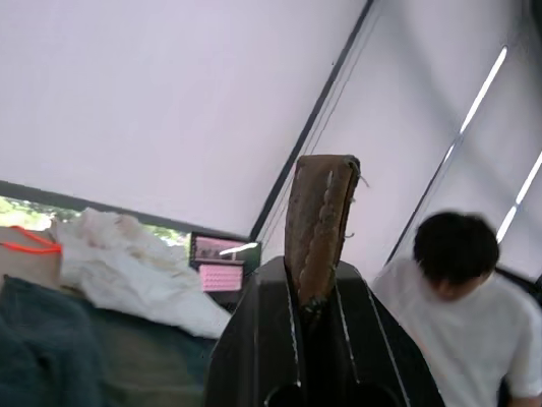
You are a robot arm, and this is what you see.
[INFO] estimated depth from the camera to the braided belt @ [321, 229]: 7.2cm
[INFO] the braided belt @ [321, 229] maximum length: 2.7cm
